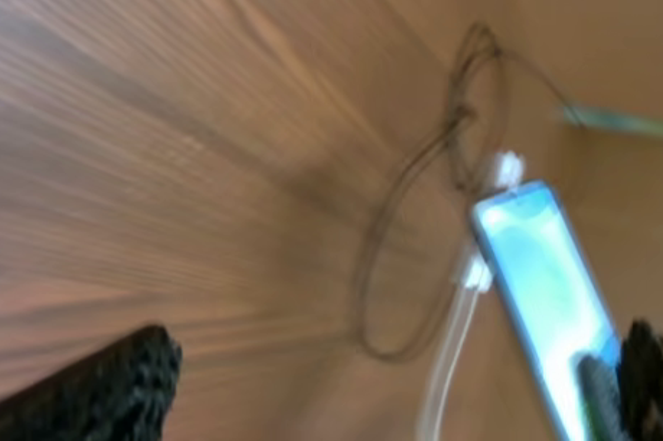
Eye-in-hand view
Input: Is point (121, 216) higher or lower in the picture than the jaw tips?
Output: higher
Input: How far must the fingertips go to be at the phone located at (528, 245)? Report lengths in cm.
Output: 19.1 centimetres
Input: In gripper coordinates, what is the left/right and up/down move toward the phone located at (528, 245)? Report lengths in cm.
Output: right: 7.3 centimetres, down: 8.0 centimetres
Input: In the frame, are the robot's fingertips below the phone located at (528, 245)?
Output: yes
